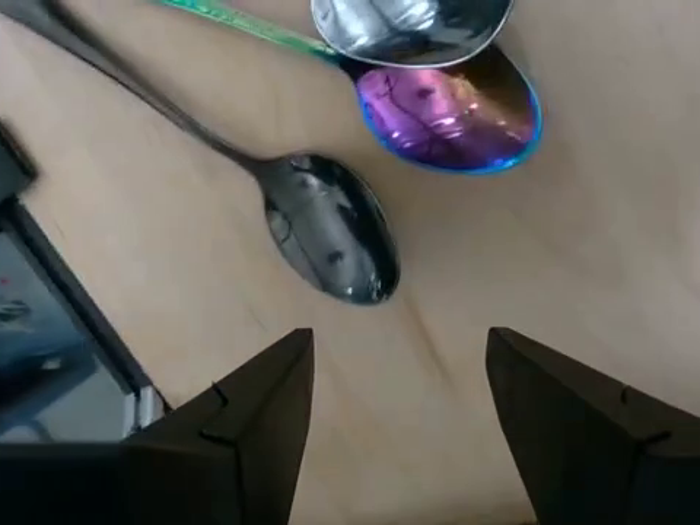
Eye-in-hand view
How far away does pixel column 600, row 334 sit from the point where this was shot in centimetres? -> 14.0
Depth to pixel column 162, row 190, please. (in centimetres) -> 16.7
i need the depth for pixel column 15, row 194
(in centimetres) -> 18.6
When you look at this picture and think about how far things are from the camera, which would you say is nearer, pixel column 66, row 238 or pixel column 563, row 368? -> pixel column 563, row 368
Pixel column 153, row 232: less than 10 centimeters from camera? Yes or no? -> no
